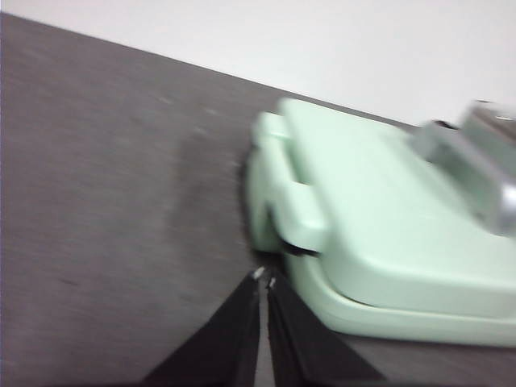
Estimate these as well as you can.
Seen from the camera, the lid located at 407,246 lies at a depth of 22.8 cm.
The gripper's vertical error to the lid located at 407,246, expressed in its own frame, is 4.0 cm down.
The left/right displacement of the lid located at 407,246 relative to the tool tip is 8.8 cm right.
